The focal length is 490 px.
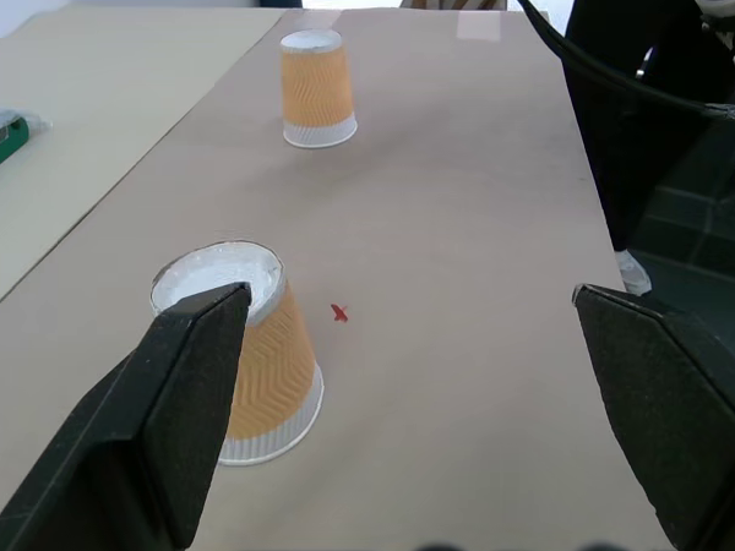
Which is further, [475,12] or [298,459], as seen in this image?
[475,12]

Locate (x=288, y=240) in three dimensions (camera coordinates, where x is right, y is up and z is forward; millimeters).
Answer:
(-56, 25, 344)

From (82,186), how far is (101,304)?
0.16m

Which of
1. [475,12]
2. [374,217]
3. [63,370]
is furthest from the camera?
[475,12]

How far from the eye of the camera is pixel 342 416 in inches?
9.52

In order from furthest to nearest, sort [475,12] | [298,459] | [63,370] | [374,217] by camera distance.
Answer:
[475,12]
[374,217]
[63,370]
[298,459]

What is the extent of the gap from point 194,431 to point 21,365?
0.878 ft

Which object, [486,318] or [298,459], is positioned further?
[486,318]

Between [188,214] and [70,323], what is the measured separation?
0.12 metres

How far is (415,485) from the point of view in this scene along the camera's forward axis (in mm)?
215

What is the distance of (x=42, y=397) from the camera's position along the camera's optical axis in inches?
10.22

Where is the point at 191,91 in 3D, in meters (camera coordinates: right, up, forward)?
(-0.198, 0.208, 0.544)

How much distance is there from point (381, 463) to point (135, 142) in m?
0.39

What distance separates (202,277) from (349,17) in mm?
647

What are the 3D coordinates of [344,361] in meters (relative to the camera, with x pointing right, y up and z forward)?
(-0.012, -0.047, 0.266)

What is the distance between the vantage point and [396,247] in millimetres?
333

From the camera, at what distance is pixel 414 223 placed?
1.154 feet

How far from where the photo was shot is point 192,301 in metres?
0.09

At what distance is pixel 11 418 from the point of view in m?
0.25

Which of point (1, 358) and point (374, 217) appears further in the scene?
point (374, 217)

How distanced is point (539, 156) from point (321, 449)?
310 mm

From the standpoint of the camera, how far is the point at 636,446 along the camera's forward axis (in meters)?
0.08

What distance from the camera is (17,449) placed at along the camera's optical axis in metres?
0.24
